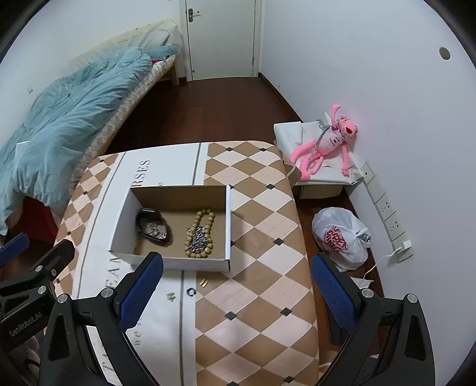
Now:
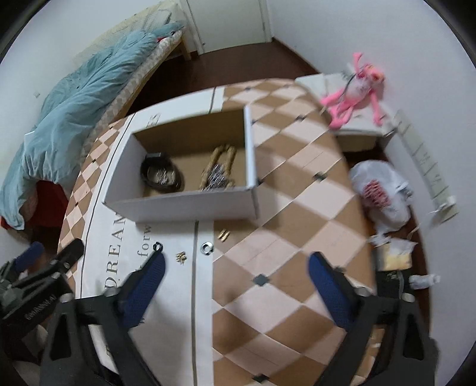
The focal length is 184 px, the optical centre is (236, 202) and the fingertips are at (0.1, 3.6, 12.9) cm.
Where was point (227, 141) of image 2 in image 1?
[209, 206]
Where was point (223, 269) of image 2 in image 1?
[203, 307]
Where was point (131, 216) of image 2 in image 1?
[127, 260]
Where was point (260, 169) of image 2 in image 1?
[233, 234]
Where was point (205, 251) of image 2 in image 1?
[190, 293]
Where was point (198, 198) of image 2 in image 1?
[186, 260]
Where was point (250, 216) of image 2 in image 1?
[223, 271]
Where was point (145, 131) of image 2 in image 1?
[141, 188]
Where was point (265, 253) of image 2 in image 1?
[234, 297]
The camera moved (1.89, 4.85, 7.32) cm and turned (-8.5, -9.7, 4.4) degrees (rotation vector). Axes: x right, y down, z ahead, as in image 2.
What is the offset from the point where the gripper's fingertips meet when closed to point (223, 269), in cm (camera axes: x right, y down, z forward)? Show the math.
Same point in image 1: (203, 307)
Lens distortion: too large to triangulate
Depth by eye ≈ 19.4 cm
Right of the camera ≈ -1.5 cm
Down from the camera ≈ 7.4 cm
Offset = (right, down, depth) − fingertips = (-1.5, 7.4, 19.4) − (0.1, 3.6, 12.9) = (-1.6, 3.8, 6.5) cm
Between the fingers? no
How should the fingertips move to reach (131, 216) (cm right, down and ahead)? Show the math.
Same point in image 1: (127, 260)
Lens distortion: too large to triangulate
Depth by eye ≈ 21.4 cm
Right of the camera ≈ -13.9 cm
Down from the camera ≈ 1.9 cm
Offset = (right, down, depth) − fingertips = (-13.9, 1.9, 21.4) − (0.1, 3.6, 12.9) = (-14.0, -1.7, 8.5) cm
Between the fingers? no
